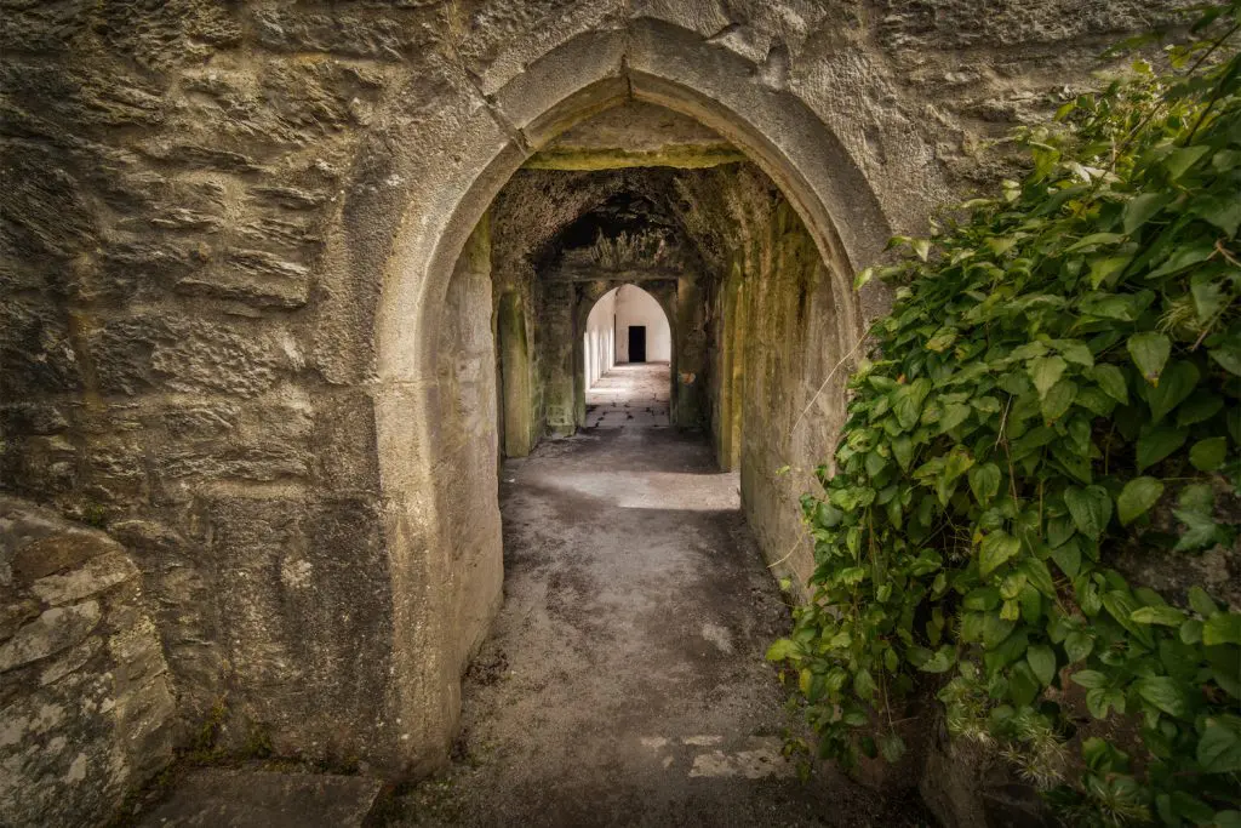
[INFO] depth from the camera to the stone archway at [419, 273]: 1.89 metres.
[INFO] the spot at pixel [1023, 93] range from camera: 1.73 metres.
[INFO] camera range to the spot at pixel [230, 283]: 1.84 metres.
